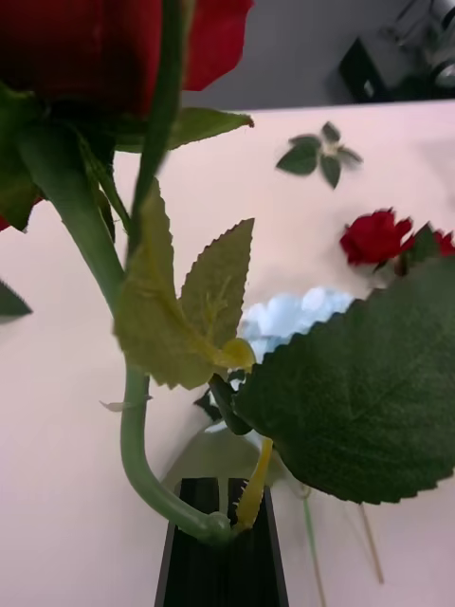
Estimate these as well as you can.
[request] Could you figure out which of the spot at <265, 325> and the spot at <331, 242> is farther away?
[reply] I think the spot at <331, 242>.
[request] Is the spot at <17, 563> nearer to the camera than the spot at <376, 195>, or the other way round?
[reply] The spot at <17, 563> is closer.
